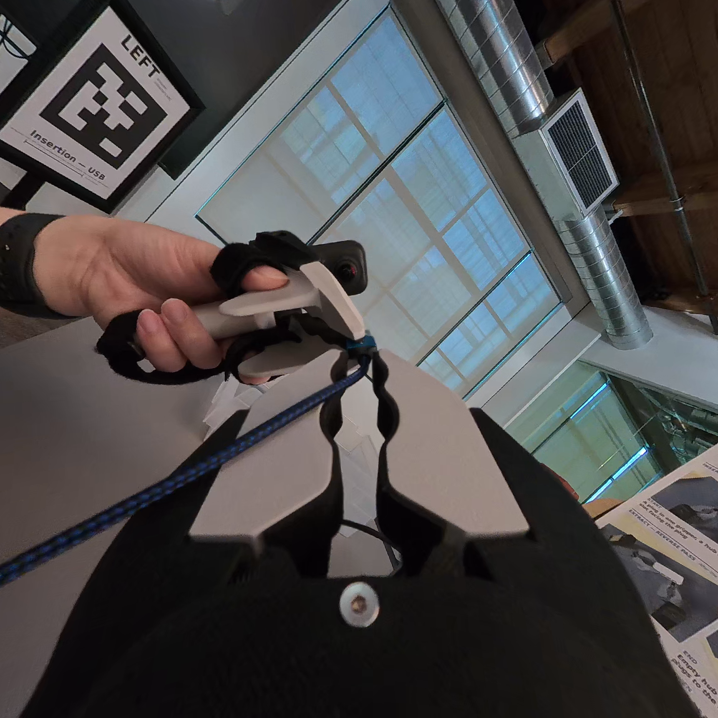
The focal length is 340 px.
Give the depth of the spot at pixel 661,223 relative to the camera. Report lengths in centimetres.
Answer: 283.3 centimetres.
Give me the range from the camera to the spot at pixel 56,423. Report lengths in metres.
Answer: 0.291 metres.
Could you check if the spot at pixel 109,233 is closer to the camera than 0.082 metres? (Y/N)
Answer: N.
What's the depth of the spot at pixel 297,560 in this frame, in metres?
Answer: 0.071 metres.
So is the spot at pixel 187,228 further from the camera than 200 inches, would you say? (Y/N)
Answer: N.
